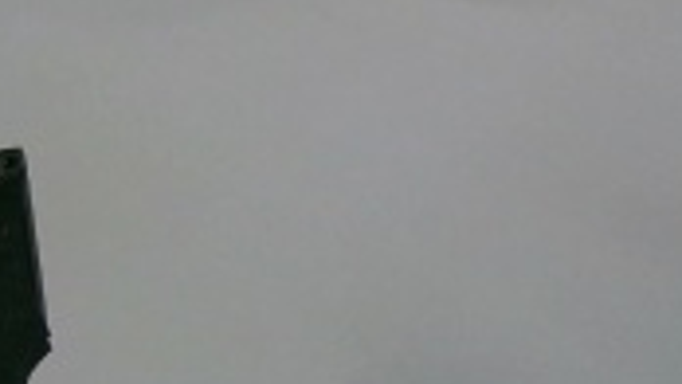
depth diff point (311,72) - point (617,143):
0.047 metres
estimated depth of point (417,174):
0.227 metres
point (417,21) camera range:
0.280 metres
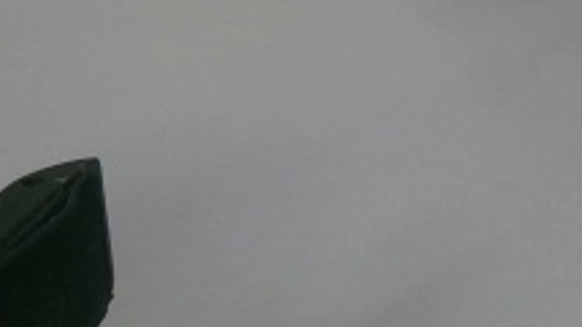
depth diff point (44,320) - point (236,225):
-0.094 metres
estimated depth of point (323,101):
0.207 metres
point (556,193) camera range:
0.184 metres
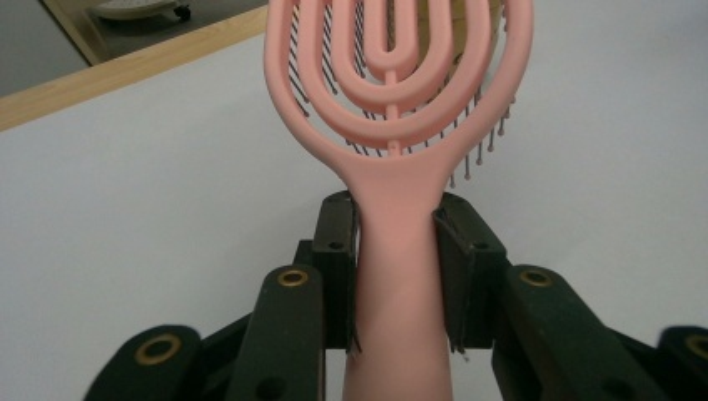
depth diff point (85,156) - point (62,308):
0.069 metres
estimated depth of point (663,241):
0.188 metres
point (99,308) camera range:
0.189 metres
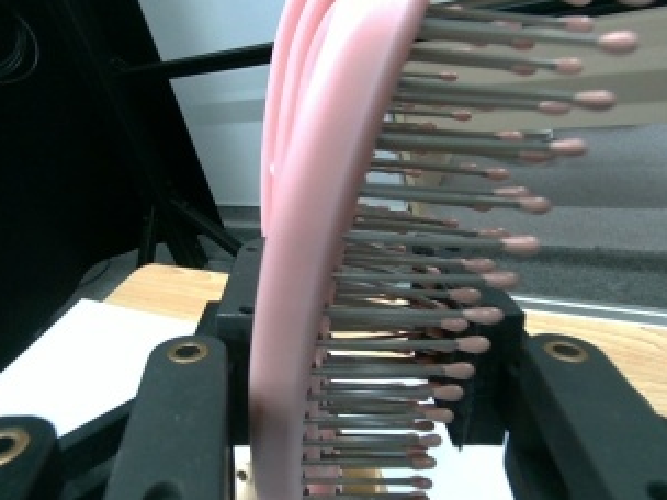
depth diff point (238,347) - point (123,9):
-1.124 metres
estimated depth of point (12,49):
1.173 metres
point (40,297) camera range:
1.344 metres
